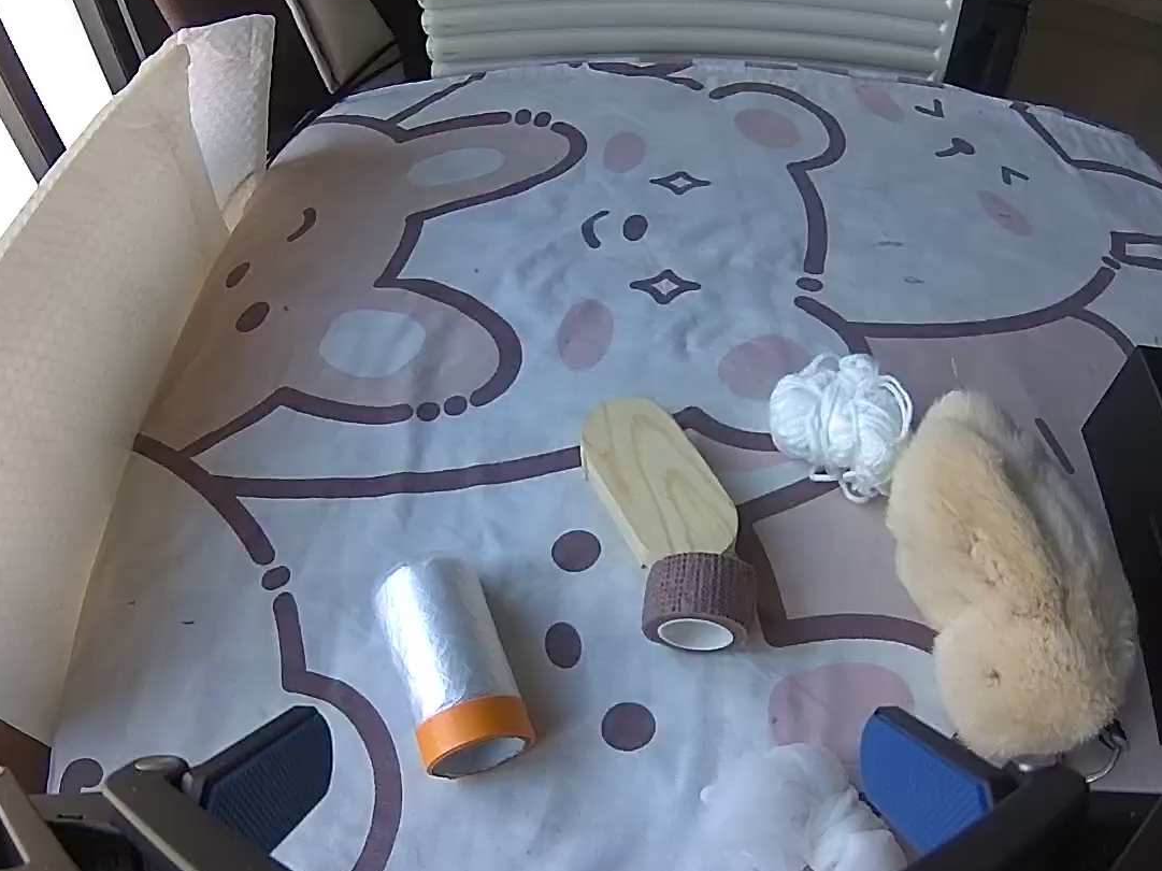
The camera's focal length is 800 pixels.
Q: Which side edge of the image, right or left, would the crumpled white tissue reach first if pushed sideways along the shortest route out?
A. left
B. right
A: B. right
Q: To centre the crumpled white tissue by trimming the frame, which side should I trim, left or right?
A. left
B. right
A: A. left
